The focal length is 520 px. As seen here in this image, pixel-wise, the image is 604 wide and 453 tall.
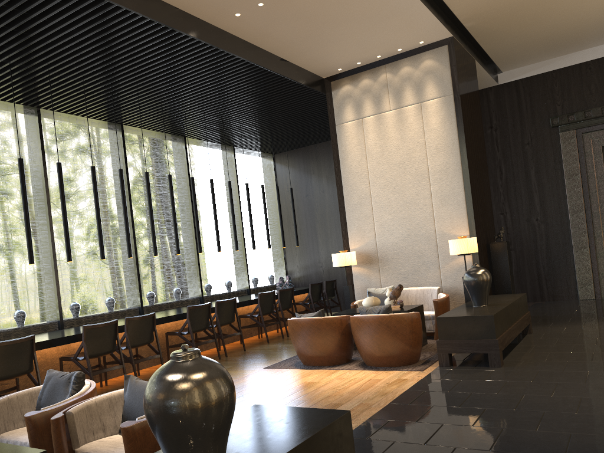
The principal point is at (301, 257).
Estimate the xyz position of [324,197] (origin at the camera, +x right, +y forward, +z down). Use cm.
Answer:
(53, 1208, -138)

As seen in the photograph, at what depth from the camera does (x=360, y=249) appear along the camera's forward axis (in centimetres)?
834

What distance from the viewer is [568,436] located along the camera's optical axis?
10.5ft

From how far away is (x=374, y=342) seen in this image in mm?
5585

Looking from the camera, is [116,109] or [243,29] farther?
[116,109]

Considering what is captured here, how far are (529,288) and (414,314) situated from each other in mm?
5235

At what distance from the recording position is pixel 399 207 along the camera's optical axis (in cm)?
796

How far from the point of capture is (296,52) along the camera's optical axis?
7.33 meters

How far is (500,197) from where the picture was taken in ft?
32.9

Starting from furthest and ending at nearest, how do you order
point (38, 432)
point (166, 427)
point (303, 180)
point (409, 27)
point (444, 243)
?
point (303, 180) → point (444, 243) → point (409, 27) → point (38, 432) → point (166, 427)

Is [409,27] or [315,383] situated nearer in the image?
[315,383]

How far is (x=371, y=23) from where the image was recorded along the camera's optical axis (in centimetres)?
668

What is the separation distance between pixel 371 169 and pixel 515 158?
342 centimetres

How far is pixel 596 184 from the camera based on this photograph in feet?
30.1

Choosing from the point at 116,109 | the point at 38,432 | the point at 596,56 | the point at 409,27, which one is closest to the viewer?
the point at 38,432

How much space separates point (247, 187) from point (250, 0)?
437 cm

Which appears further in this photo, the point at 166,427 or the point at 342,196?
the point at 342,196

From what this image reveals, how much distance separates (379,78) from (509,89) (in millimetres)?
3311

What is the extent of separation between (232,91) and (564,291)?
22.4 feet

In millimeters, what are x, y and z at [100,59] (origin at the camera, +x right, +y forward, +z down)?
(-2430, 6299, -2383)

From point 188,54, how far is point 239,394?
4.11 metres

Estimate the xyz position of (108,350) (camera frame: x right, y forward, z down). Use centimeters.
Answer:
(-224, 605, 107)

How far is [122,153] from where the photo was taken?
896 centimetres
